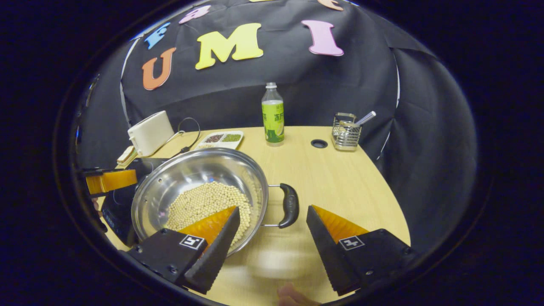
**Does the green bottle measure less than 4 cm from side to side? (yes/no)**
No.

**How far away does the green bottle sit from the point where this was shot, in cm?**
34.5

